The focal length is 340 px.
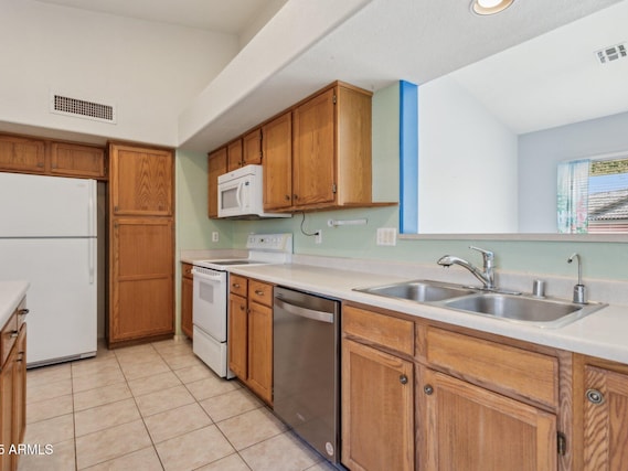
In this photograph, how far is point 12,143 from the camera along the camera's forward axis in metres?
3.15

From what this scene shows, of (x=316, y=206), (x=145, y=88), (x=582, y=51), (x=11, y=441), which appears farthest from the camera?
(x=145, y=88)

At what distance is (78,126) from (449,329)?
11.4 feet

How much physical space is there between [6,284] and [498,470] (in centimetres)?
233

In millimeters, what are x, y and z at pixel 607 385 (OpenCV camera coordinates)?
(705, 360, 786)

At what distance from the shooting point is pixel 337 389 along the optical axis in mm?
1557

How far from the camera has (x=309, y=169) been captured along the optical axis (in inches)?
90.0

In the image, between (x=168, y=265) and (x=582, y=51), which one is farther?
(x=168, y=265)

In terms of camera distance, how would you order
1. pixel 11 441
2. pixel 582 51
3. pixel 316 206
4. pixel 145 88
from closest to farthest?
pixel 11 441 < pixel 316 206 < pixel 582 51 < pixel 145 88

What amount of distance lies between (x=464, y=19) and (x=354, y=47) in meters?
0.51

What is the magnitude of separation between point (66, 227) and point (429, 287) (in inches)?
119

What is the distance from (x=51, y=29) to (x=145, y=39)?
0.74 metres

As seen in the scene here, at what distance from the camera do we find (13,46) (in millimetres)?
2918

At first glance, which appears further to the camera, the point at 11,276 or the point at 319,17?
the point at 11,276

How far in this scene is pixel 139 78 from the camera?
3411mm

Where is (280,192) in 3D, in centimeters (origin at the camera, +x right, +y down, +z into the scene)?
(-25, -33, 260)

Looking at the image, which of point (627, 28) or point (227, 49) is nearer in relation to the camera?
point (627, 28)

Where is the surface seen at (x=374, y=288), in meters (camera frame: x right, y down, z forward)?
(0.30, 0.26, 1.64)

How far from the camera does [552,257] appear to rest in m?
1.39

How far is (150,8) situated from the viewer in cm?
327

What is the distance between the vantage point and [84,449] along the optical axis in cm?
183

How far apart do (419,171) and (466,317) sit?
1.67 metres

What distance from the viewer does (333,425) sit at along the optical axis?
5.14 ft
